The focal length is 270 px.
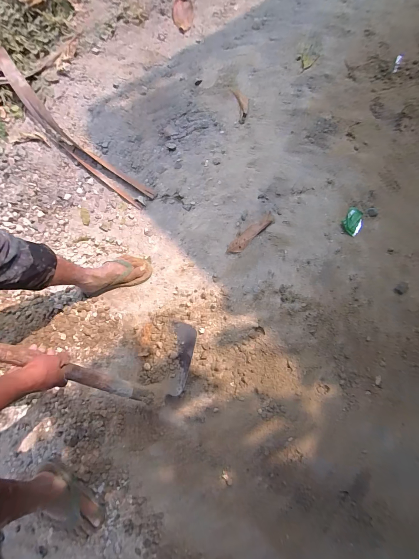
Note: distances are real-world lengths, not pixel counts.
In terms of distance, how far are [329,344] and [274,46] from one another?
136.5 cm

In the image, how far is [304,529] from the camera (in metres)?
0.788

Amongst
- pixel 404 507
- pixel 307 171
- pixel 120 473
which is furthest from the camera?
pixel 307 171

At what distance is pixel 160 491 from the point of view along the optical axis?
84.7 centimetres

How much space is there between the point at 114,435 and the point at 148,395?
0.232 meters

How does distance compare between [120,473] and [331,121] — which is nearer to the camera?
[120,473]

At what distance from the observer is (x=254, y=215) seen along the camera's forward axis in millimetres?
1020

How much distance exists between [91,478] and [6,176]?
1179 mm

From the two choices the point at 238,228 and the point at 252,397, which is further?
the point at 238,228

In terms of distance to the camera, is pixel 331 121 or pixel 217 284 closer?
pixel 217 284

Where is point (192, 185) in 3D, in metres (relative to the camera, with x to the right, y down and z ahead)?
(-0.068, -0.381, 1.081)

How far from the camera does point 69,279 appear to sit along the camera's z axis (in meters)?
0.822

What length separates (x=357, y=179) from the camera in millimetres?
1026

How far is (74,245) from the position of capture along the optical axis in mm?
1036

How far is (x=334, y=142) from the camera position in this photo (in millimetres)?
1099

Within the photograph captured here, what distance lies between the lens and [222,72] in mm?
1197

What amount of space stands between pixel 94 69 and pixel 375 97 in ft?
4.045

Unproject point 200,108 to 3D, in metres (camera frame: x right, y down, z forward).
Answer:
(-0.041, -0.745, 1.160)

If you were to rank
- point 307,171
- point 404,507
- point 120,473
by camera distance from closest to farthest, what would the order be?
1. point 404,507
2. point 120,473
3. point 307,171

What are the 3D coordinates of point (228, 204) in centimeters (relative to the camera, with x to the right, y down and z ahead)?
(7.2, -29.3, 105.0)

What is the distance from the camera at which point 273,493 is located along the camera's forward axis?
822 millimetres

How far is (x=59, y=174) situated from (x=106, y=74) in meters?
0.503

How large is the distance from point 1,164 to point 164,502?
1.389m
